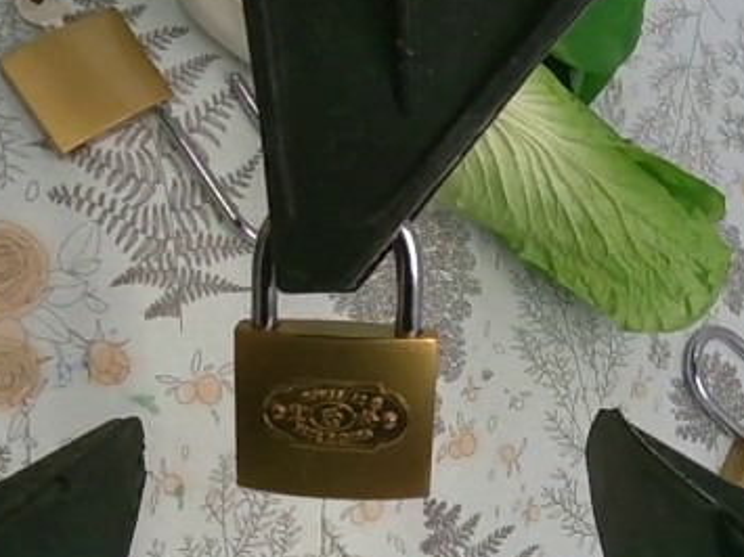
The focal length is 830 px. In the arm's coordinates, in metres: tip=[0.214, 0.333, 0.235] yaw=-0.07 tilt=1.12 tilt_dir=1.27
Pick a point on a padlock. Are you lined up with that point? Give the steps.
Padlock: at (334, 411)
Spot straight below the gripper: (366, 435)
Error right in the picture ≈ -0.006 m
Error up in the picture ≈ 0.005 m
Picture right, in the arm's axes = (cos(yaw), sin(yaw)) = (cos(-0.07), sin(-0.07)) = (0.998, -0.070)
Picture up, in the arm's axes = (-sin(yaw), cos(yaw)) = (0.070, 0.998)
Move = error right × picture right + error up × picture up = -0.006 × (0.998, -0.070) + 0.005 × (0.070, 0.998) = (-0.006, 0.005) m
New position = tip + move = (0.214, 0.333) + (-0.006, 0.005) = (0.208, 0.338) m
Distance to move = √((-0.006)² + 0.005²) = 0.008 m
Lined up (within 0.02 m)? 0.008 < 0.02, so yes
